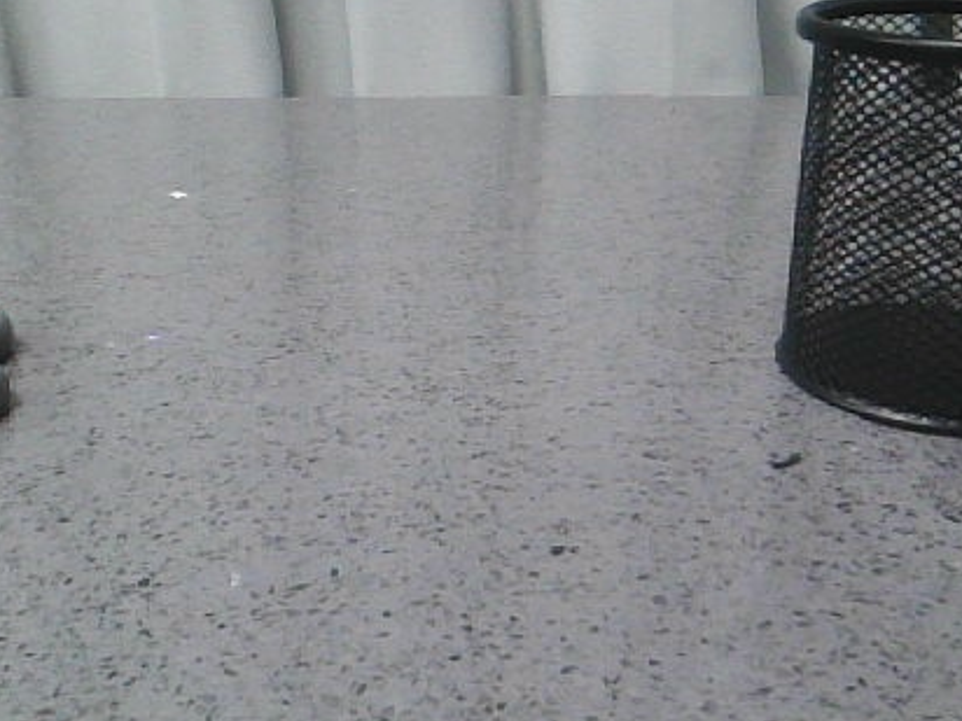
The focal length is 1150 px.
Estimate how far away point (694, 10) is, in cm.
64.8
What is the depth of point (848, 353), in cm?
29.4
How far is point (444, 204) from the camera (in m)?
0.704
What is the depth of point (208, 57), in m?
0.664
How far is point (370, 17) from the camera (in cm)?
65.6
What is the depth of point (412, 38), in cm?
66.1
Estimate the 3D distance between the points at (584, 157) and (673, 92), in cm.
6.5
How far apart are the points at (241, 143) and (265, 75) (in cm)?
4.2
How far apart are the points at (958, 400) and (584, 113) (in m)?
0.432
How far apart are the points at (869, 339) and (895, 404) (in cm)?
1.8
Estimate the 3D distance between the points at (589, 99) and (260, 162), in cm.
19.9
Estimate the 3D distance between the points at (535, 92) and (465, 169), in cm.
7.8
